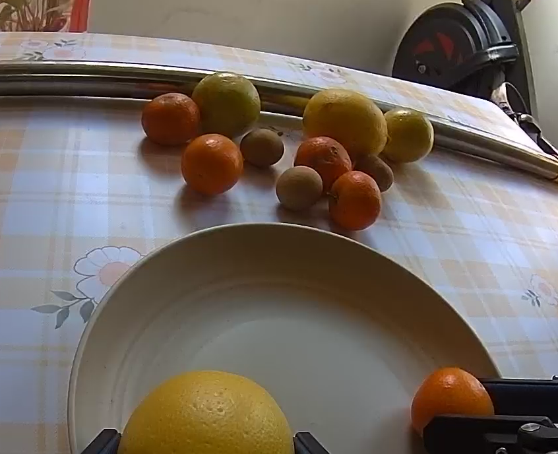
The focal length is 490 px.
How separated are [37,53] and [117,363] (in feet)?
1.11

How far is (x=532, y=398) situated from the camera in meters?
0.19

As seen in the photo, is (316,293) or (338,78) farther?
(338,78)

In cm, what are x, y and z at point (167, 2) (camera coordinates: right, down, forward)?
(-29.6, -67.1, 132.0)

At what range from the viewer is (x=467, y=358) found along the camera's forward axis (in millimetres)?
231

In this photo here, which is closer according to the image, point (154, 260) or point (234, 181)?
point (154, 260)

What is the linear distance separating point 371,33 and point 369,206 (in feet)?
4.78

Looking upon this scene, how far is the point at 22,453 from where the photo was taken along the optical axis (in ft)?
0.48

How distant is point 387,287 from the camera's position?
0.824ft

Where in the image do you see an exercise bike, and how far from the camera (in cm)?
(477, 37), 118.2 cm

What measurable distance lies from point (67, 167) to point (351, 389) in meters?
0.20

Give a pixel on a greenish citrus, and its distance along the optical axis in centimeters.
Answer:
(227,103), 32.4 centimeters

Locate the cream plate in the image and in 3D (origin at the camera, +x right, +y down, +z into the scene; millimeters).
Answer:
(279,288), at (0, 30, 241)

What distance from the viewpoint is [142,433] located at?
0.360 feet

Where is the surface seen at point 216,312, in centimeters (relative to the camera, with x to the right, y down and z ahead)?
(-2.8, 3.9, 22.0)

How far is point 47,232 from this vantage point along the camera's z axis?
9.14 inches

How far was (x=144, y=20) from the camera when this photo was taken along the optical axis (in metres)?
1.33

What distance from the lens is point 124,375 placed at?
176 mm

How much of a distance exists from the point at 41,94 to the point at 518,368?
0.37m

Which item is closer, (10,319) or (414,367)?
(10,319)
